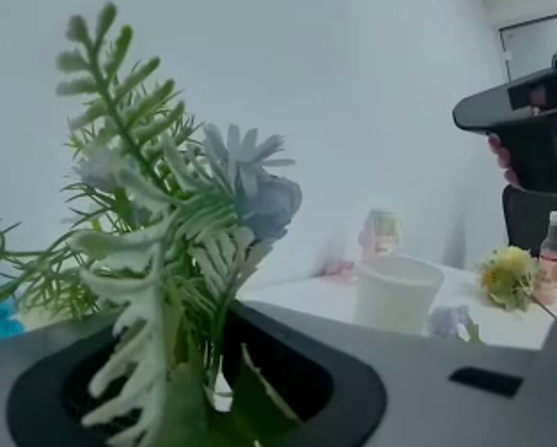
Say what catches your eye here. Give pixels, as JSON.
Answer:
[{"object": "vase", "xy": [398, 295]}]

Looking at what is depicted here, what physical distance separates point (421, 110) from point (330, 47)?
505mm

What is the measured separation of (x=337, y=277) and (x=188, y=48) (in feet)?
2.094

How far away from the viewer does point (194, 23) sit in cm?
41.2

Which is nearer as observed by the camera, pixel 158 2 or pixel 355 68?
pixel 158 2

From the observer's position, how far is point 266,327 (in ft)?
0.292

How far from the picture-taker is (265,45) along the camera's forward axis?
51.6cm

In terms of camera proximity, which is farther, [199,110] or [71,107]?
[199,110]

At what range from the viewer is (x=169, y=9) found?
37.6 centimetres

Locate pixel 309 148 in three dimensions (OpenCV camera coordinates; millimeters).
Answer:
(78, -175, 637)

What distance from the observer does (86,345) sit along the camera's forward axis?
6.3cm

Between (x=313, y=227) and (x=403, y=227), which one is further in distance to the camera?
(x=403, y=227)

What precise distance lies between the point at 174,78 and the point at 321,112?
1.228ft

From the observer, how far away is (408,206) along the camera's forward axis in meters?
0.962

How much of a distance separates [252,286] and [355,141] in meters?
0.465

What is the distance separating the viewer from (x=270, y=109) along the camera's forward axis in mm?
552

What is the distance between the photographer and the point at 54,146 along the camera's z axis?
314 mm

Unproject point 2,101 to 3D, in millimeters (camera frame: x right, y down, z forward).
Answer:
(-425, -179, 242)
